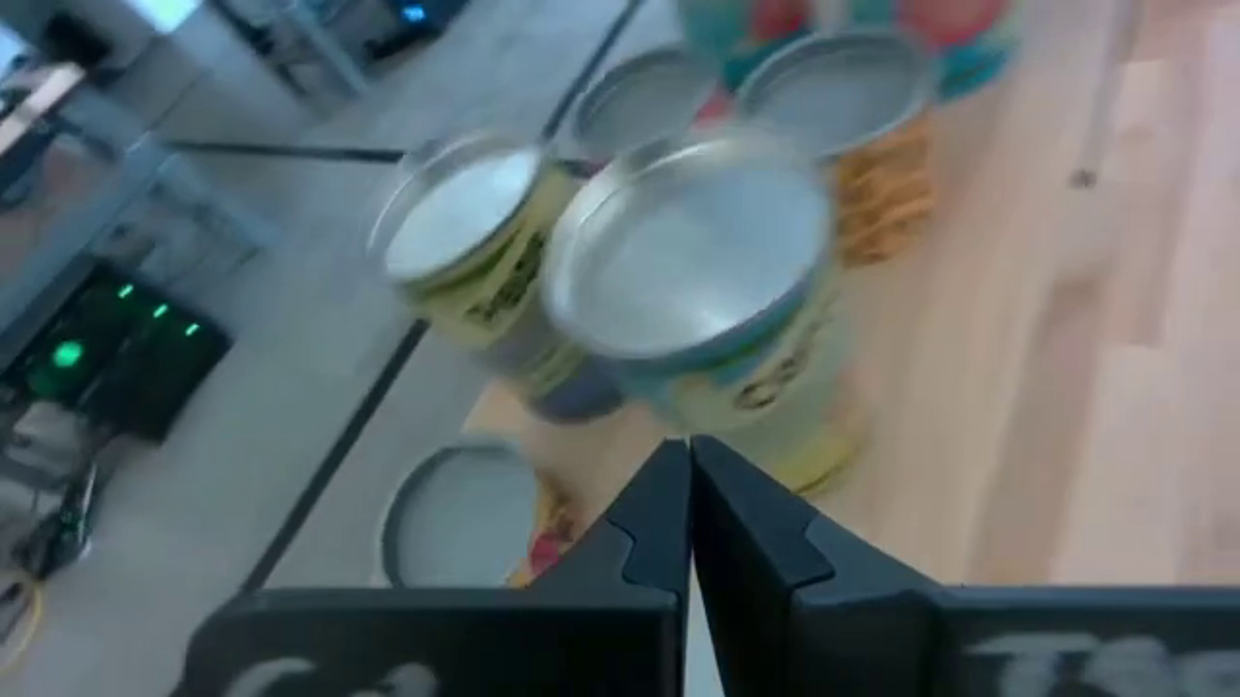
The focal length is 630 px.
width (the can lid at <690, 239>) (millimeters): 71
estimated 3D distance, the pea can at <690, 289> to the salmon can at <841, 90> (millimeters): 114
